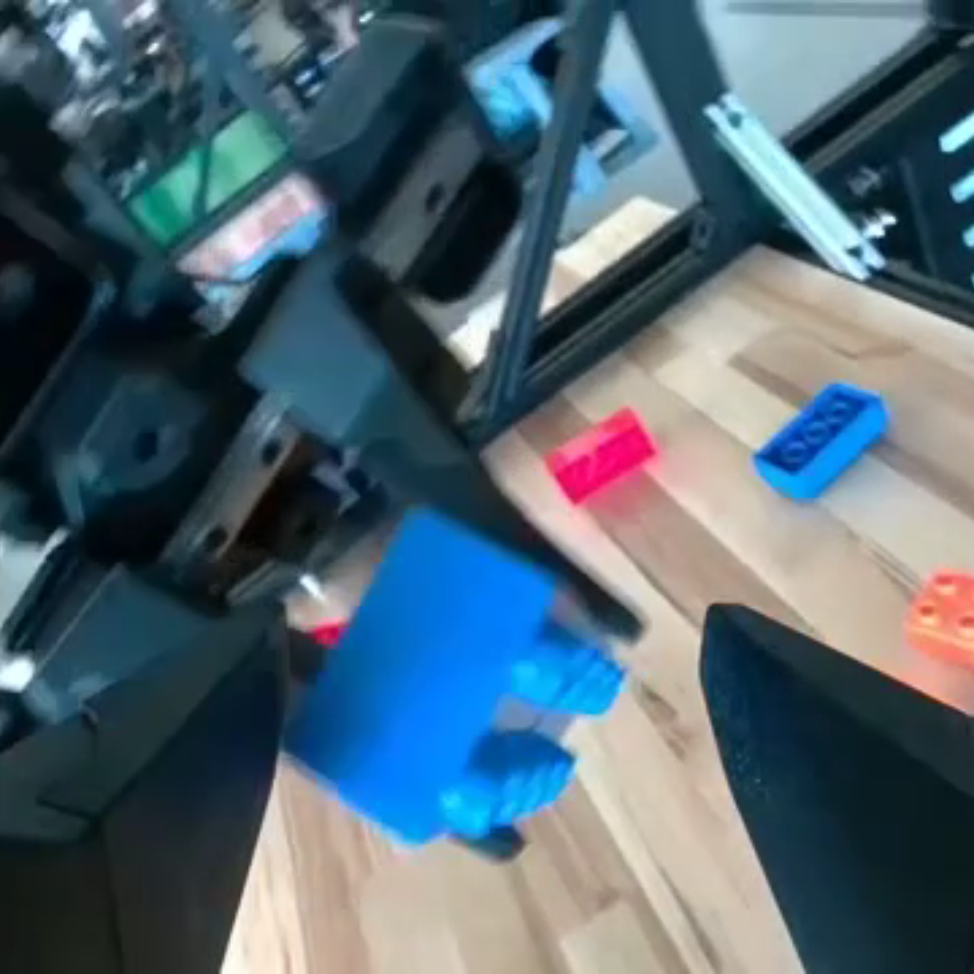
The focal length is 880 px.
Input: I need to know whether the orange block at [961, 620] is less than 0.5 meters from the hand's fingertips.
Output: Yes.
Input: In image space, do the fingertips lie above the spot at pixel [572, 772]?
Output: Yes.
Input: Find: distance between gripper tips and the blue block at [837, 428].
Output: 0.413 meters.
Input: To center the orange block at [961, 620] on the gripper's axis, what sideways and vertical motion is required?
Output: Right 0.205 meters and down 0.113 meters.
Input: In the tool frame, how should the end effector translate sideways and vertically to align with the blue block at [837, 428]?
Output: Right 0.204 meters and down 0.070 meters.
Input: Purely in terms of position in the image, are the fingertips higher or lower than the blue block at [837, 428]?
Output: Lower.
